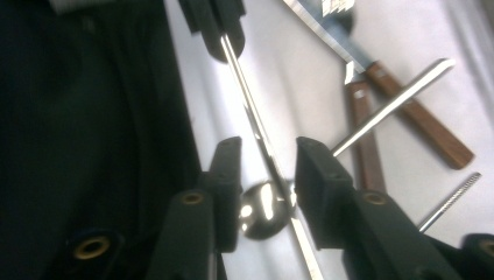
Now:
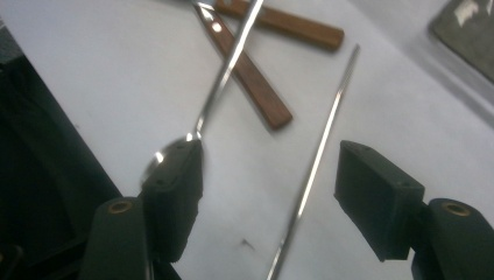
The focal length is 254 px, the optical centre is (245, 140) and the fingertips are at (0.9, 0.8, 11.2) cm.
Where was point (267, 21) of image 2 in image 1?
[409, 112]
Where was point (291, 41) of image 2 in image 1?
[419, 138]
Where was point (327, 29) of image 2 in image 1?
[461, 147]
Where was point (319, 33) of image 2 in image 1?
[452, 148]
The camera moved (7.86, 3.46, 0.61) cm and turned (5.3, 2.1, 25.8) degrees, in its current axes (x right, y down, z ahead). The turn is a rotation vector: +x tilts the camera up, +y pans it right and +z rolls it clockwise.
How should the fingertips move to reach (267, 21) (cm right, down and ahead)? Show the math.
Match in image 1: (409, 112)
Lens distortion: small
With the camera's turn undone = (409, 112) rotated by (-5.3, -2.1, -25.8) degrees = (371, 71)
Shift in x = 371 - 267 = 104 px
Pixels from centre = 371 - 245 = 126 px
Depth = (focal length × move right - pixels from centre × move ahead) / shift = (254 × 7.86 - 126 × 0.61) / 104 = (1996.44 - 76.86) / 104 = 1919.58 / 104 = 18.5 cm
Right of the camera = (x - centre x) × depth / focal length = (267 - 245) × 18.5 / 254 = 1.6 cm
Down from the camera = (y - centre y) × depth / focal length = (21 - 140) × 18.5 / 254 = -8.7 cm
Offset = (right, down, depth) - fingertips = (1.6, -8.7, 18.5) - (0.9, 0.8, 11.2) = (0.7, -9.5, 7.3) cm
Between the fingers? no
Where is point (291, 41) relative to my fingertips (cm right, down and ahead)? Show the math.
Match in image 1: (419, 138)
Lens distortion: small
With the camera's turn undone = (419, 138) rotated by (-5.3, -2.1, -25.8) degrees = (392, 89)
Shift in x = 392 - 291 = 101 px
Pixels from centre = 392 - 245 = 147 px
Depth = (focal length × move right - pixels from centre × move ahead) / shift = (254 × 7.86 - 147 × 0.61) / 101 = (1996.44 - 89.67) / 101 = 1906.77 / 101 = 18.9 cm
Right of the camera = (x - centre x) × depth / focal length = (291 - 245) × 18.9 / 254 = 3.4 cm
Down from the camera = (y - centre y) × depth / focal length = (41 - 140) × 18.9 / 254 = -7.4 cm
Offset = (right, down, depth) - fingertips = (3.4, -7.4, 18.9) - (0.9, 0.8, 11.2) = (2.5, -8.2, 7.7) cm
Between the fingers? no
